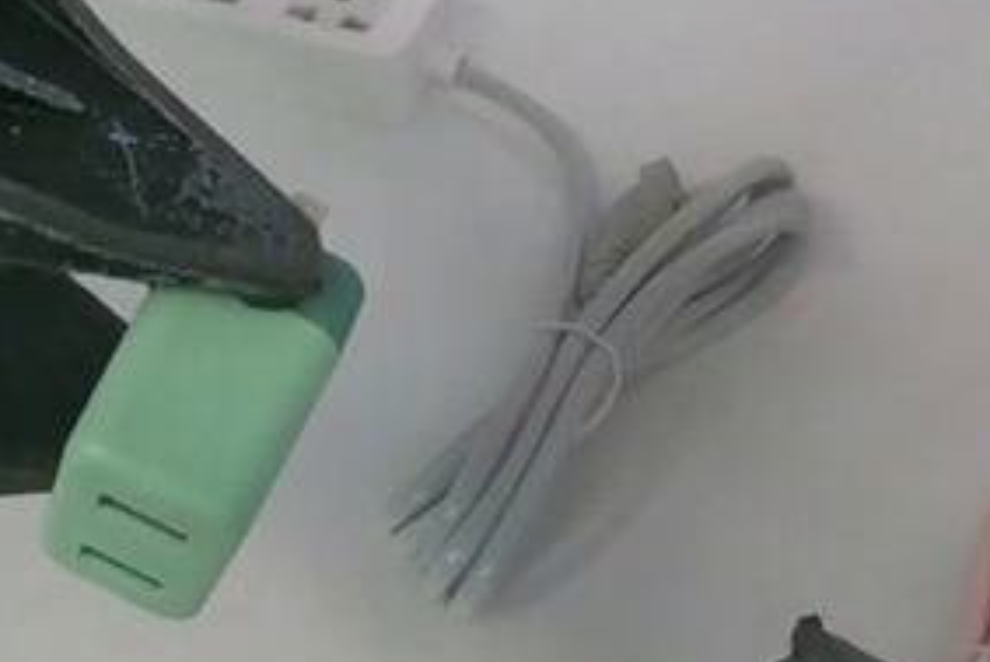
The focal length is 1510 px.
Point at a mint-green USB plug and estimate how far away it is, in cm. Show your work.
Location: (215, 383)
Opposite edges: (102, 588), (256, 305)
Apparent size = sqrt((256 - 102)^2 + (588 - 305)^2) = 322 px
Real size: about 4.3 cm
Distance from the camera = focal length * real size / apparent size = 1510 * 4.3 / 322 = 20.2 cm
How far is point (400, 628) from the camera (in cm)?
40.5
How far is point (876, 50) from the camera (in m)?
0.515
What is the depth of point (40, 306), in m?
0.238
